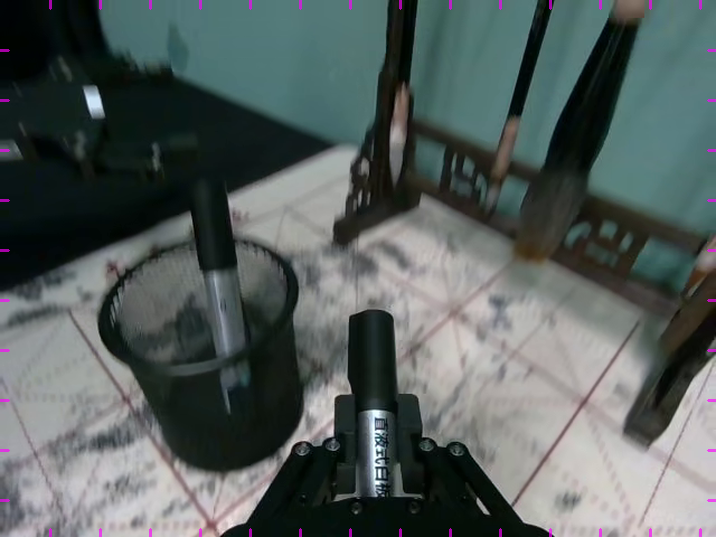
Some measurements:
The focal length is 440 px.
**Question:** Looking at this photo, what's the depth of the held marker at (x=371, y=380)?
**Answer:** 161 millimetres

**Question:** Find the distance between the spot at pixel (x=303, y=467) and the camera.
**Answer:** 134 millimetres

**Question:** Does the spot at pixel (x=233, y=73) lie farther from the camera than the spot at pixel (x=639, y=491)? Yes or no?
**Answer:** yes

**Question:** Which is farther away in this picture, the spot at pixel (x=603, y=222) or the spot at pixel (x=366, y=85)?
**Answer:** the spot at pixel (x=366, y=85)

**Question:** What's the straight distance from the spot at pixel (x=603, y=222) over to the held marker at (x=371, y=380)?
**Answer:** 182 millimetres

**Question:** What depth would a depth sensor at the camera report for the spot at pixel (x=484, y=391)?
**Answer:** 239 millimetres

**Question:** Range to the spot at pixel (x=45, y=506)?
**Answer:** 197 millimetres

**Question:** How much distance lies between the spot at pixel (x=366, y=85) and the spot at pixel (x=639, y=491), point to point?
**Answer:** 430 millimetres

